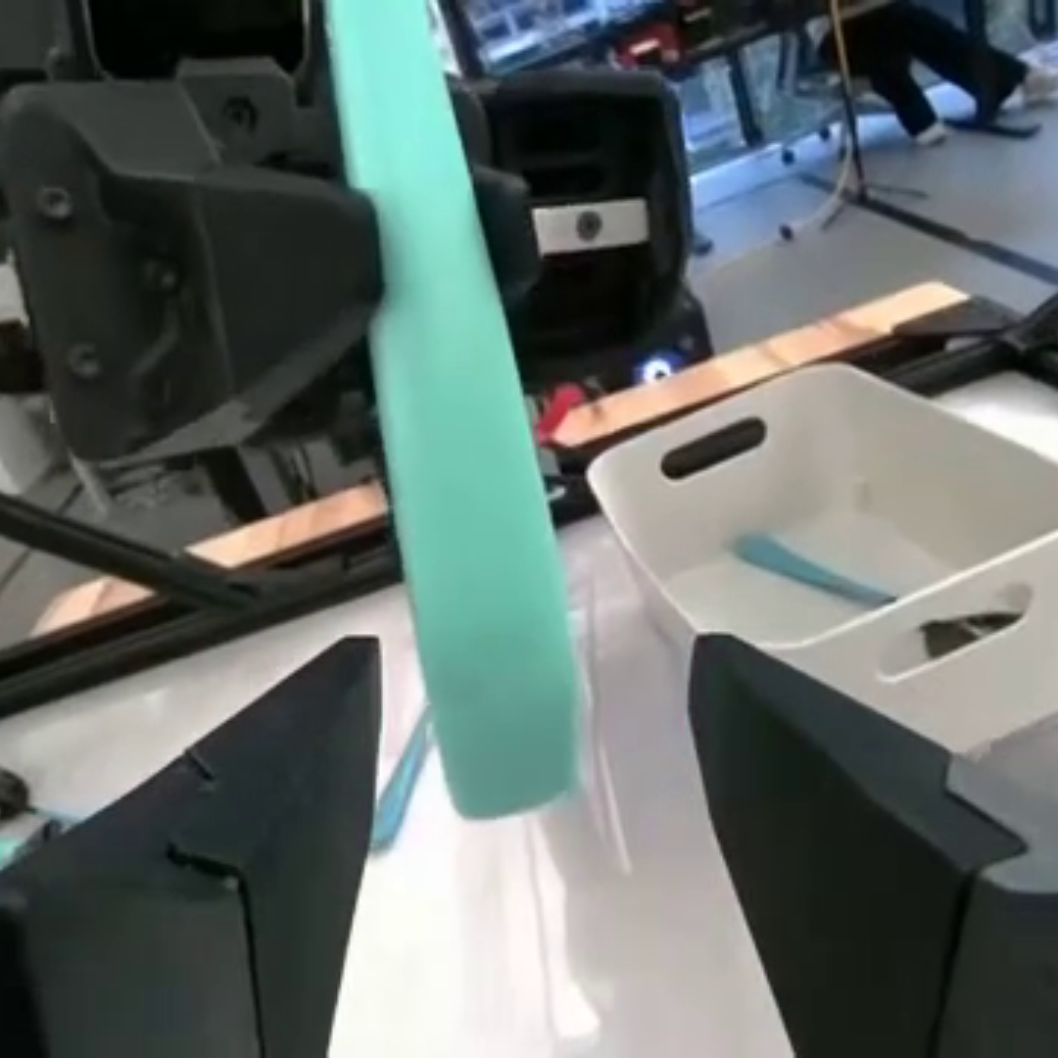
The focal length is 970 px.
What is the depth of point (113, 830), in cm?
6.2
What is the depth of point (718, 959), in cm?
31.3
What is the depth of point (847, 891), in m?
0.076
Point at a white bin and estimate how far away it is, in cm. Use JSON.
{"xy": [859, 559], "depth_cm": 46.3}
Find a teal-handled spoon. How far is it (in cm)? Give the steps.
Location: (448, 442)
Opposite edges: (379, 415), (520, 391)
Apparent size = √((520 − 379)² + (415 − 391)²) = 143 px
Physical size ≈ 1.7 cm
Distance = focal length × physical size / apparent size = 970 × 1.7 / 143 = 11.5 cm
